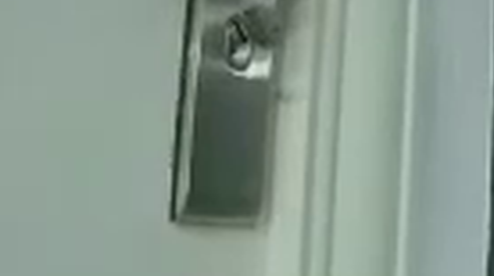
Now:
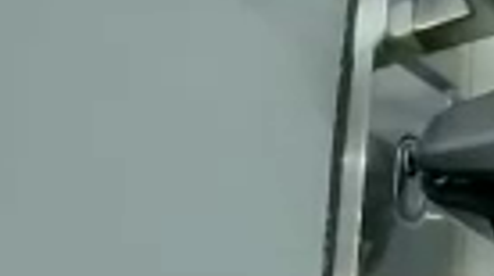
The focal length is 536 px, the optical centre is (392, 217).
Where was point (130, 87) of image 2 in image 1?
out of view
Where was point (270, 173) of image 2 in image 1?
[141, 36]
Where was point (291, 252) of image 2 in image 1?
[155, 80]
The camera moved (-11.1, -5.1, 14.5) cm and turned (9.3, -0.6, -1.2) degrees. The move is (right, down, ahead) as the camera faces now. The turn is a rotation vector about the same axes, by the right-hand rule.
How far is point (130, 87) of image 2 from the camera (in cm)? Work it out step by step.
In image 1: out of view, so can't triangulate
Depth ≈ 14.8 cm
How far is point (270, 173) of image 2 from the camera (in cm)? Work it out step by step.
In image 1: (141, 36)
Lens distortion: too large to triangulate
Depth ≈ 18.7 cm
